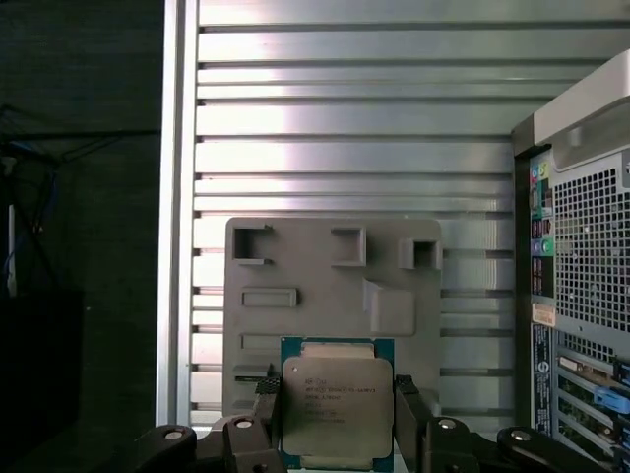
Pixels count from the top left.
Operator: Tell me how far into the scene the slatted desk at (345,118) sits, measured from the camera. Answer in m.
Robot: Approximately 0.409 m
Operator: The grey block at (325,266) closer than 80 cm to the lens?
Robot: Yes
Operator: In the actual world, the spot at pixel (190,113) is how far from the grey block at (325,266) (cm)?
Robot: Approximately 21.6 cm
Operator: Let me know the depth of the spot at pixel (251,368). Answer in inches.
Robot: Approximately 15.0 in
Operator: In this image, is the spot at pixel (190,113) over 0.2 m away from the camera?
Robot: Yes
